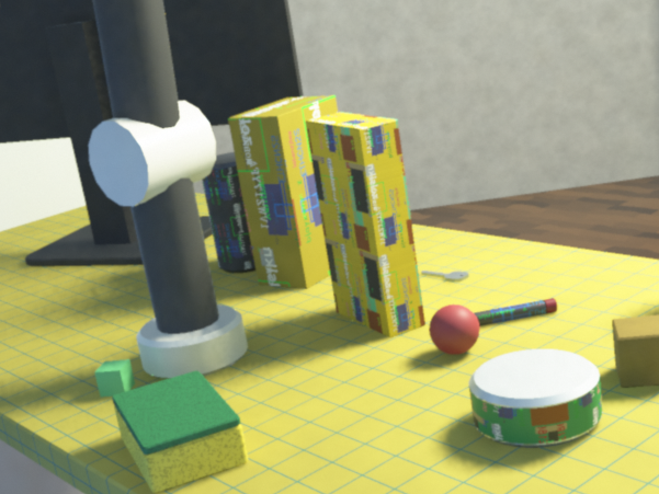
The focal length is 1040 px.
Question: Is the cube at pixel (645, 351) in front of the marker at pixel (517, 311), as seen from the camera? Write 1 for yes and 0 for no.
Answer: 1

Question: Where along the depth axis is the spot at pixel (159, 198), counting from the camera?
Answer: 83.4 centimetres

Question: What is the depth value of the spot at pixel (19, 18)?
Answer: 127.5 centimetres

Question: Work out how far the spot at pixel (398, 225) is from the spot at pixel (123, 263).
Answer: 47.5 centimetres

Question: How far back from the lens is the ball at pixel (454, 329)?
Answer: 80.3 centimetres

Question: Estimate the camera's range to the spot at pixel (123, 263).
Answer: 122.8 centimetres

Question: From the camera, how far is the spot at pixel (398, 225)?
Answer: 86.3 centimetres

